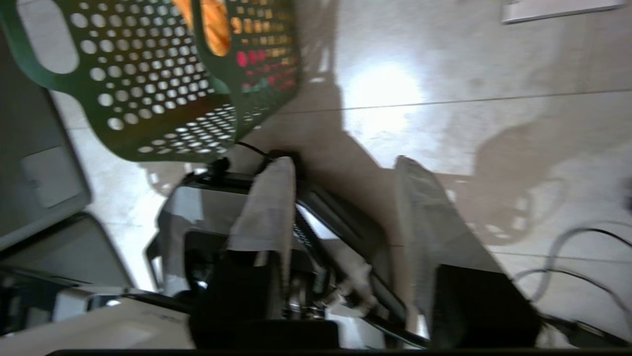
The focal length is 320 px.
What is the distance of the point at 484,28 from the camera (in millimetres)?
569

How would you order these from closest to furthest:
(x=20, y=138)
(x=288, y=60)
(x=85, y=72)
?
(x=85, y=72) < (x=288, y=60) < (x=20, y=138)

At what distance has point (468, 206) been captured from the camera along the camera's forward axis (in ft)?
2.232

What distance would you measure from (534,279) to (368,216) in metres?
0.376

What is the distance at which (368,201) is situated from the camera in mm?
747

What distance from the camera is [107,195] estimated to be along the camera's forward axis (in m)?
1.023

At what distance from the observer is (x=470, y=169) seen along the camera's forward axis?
25.95 inches

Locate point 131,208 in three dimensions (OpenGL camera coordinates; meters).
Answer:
(-0.586, -0.089, -1.005)

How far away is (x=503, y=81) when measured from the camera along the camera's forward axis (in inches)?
23.11

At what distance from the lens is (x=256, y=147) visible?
78.9cm

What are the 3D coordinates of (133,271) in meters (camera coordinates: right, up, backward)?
(-0.618, -0.308, -1.073)

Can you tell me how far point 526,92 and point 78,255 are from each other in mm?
1286

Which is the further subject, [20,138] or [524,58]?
[20,138]

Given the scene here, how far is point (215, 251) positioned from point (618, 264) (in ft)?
2.583

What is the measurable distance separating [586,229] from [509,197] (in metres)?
0.150

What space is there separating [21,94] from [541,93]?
1.305m

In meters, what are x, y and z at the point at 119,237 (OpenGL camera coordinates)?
(-0.654, -0.190, -1.056)

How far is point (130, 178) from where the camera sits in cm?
97.1

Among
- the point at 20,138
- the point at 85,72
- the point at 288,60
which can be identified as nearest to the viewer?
the point at 85,72

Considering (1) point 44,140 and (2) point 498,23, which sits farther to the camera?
(1) point 44,140

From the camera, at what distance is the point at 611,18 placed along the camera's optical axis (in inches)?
20.31

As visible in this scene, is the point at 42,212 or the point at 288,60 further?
the point at 42,212

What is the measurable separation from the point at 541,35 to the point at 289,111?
0.502 metres
